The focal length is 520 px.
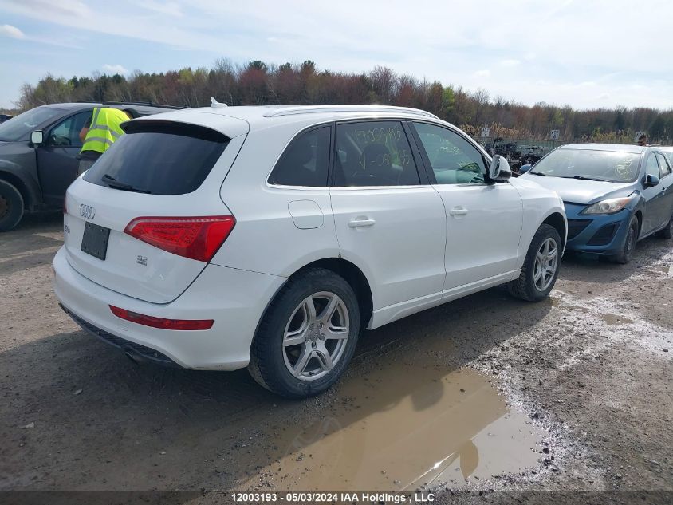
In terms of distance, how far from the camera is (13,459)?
265 centimetres

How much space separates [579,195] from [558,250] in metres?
2.05

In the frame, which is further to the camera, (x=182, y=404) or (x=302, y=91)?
(x=302, y=91)

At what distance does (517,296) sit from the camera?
536 centimetres

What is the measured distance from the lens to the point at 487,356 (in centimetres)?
414

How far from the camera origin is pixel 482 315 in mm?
5011

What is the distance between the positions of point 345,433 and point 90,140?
5.31 m

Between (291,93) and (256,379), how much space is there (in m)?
77.9

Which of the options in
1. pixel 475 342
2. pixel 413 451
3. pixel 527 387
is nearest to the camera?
pixel 413 451

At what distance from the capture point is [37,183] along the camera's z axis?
24.3 feet

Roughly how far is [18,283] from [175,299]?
3.50 meters

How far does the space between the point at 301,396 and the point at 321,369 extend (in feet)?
0.75

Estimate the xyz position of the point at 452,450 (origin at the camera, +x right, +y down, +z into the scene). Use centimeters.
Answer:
(65, 112, 293)

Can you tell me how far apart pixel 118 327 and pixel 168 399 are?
69 centimetres

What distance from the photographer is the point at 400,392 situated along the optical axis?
352 cm

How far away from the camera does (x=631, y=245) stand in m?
7.55

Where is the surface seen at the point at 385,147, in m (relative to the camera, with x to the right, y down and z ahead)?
(0.36, -0.76, 3.77)

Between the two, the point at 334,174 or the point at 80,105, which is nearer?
the point at 334,174

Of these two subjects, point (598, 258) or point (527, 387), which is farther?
point (598, 258)

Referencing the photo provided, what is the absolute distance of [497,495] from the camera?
2583mm

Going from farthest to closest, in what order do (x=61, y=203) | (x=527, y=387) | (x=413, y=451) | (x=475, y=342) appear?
(x=61, y=203) > (x=475, y=342) > (x=527, y=387) > (x=413, y=451)

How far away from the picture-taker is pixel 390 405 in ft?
11.0

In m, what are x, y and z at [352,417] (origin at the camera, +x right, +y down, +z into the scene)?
(0.10, 1.01, 3.19)
